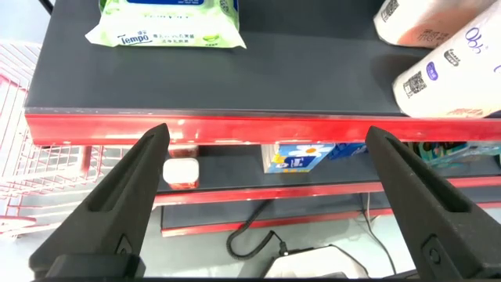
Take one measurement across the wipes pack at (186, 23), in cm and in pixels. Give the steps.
True size ≈ 17.4 cm
Endpoints: (99, 23), (238, 23)
Apparent size = 238 - 99 = 139 px
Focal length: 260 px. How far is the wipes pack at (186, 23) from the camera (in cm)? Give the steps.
Depth = focal length · true size / apparent size = 260 · 17.4 / 139 = 32.5 cm
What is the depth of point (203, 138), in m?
0.336
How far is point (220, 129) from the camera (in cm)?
33.3
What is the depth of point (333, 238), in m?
1.210
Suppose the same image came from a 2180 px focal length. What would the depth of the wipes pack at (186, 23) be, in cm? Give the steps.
Depth = focal length · true size / apparent size = 2180 · 17.4 / 139 = 272.9 cm
